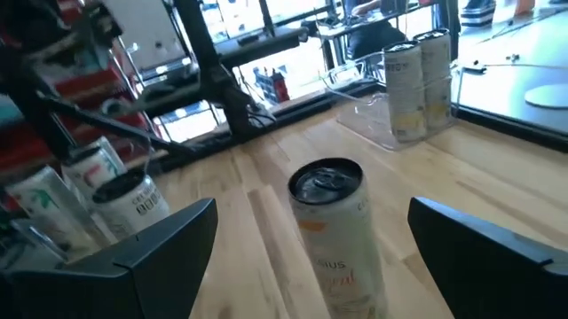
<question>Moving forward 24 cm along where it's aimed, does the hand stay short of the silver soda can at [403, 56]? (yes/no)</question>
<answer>yes</answer>
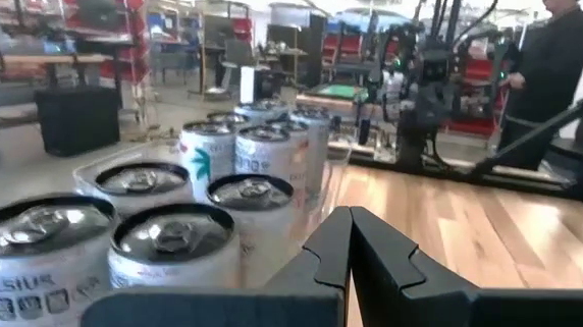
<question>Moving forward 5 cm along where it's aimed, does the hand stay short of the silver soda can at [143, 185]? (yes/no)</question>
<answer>yes</answer>
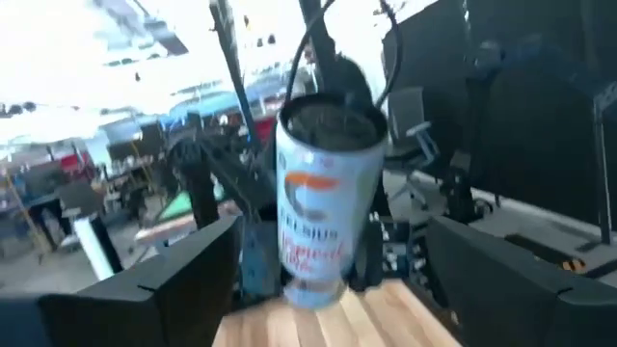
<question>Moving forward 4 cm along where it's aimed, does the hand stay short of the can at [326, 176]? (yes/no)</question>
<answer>yes</answer>
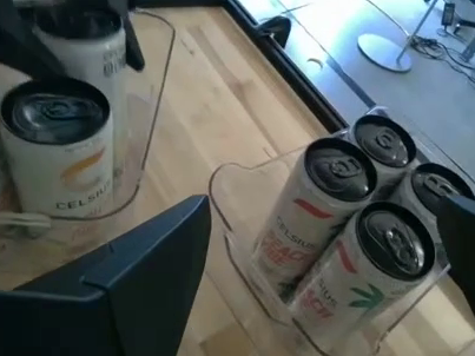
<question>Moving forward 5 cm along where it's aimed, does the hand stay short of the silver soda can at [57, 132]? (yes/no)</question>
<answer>yes</answer>
